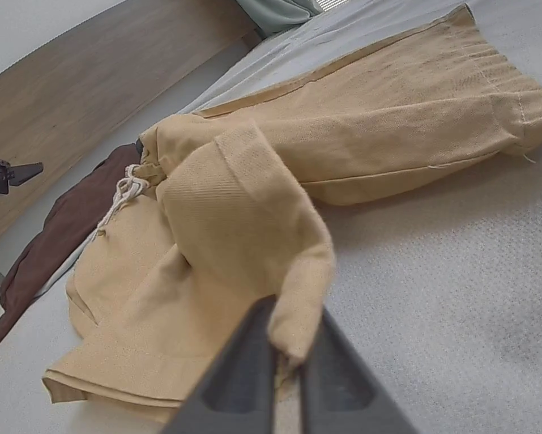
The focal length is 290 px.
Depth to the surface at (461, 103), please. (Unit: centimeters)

Around 10 centimeters.

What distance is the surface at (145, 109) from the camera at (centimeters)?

About 98 centimeters from the camera.

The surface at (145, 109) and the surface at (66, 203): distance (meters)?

About 0.62 meters apart.

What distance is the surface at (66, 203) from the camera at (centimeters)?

It's about 48 centimeters away.

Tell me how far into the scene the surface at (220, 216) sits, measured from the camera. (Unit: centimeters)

Close to 11 centimeters.

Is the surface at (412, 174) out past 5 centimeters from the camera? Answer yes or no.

Yes.

